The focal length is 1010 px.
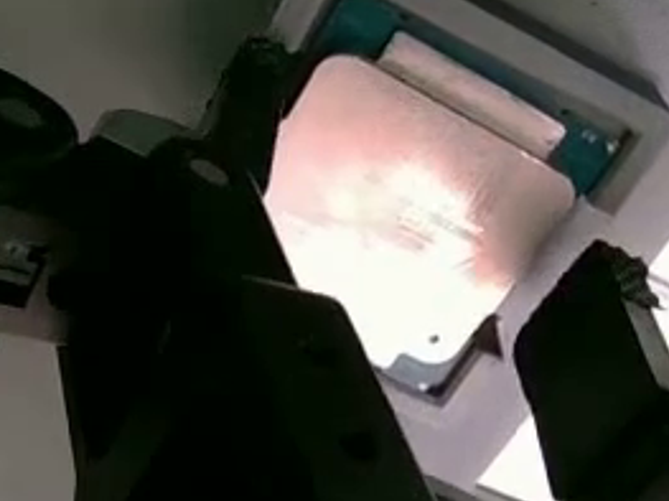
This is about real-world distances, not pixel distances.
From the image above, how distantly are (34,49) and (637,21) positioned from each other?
0.292 feet

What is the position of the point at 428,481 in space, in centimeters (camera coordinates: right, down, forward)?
(0.8, 2.0, 8.5)

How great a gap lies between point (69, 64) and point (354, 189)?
0.047 meters

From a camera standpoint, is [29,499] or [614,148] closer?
[614,148]

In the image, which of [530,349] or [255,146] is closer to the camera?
[255,146]

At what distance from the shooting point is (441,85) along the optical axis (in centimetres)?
14.1

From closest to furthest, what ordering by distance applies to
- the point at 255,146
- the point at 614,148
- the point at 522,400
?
the point at 255,146 < the point at 614,148 < the point at 522,400

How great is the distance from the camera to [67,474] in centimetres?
19.6

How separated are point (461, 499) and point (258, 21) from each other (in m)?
0.085

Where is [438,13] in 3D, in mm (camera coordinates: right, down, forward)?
(14, -32, 136)

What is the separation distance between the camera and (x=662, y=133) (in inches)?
5.64

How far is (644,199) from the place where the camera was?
0.161 metres

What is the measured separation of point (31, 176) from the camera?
10.0cm

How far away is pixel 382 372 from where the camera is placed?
0.543ft

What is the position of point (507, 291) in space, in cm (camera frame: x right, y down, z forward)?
(2.7, 0.6, 15.5)

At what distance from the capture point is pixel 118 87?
0.155 meters

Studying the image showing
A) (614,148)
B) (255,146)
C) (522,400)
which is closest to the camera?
(255,146)

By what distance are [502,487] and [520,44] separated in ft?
0.337

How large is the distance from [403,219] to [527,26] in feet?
0.110

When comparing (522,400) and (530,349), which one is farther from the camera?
(522,400)

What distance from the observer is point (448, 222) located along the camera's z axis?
0.148m

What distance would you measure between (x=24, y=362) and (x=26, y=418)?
0.013 metres

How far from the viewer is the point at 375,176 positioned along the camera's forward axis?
0.144 meters
